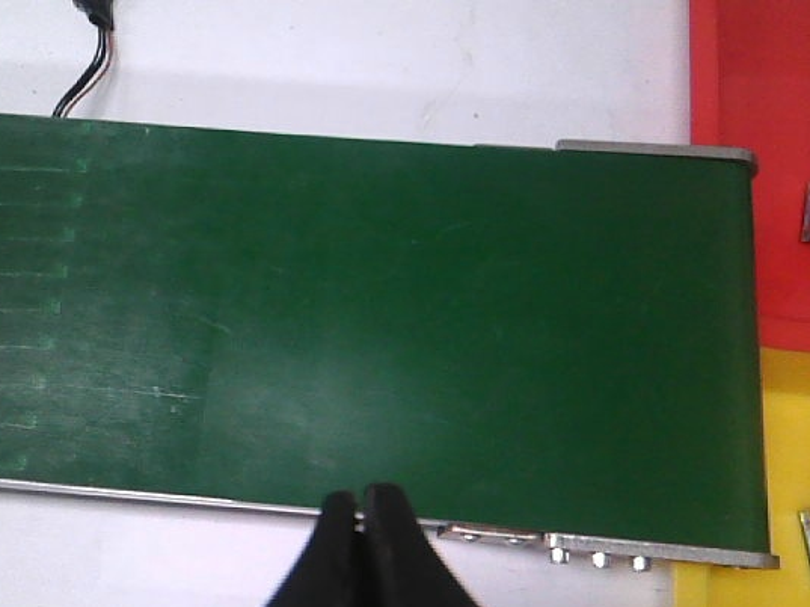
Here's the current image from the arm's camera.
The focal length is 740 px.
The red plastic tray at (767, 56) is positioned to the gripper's right.
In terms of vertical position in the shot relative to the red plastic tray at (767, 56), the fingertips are further down.
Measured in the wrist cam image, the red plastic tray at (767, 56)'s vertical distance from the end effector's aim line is 2.9 inches up.
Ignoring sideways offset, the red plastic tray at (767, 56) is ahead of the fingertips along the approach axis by 12.4 inches.
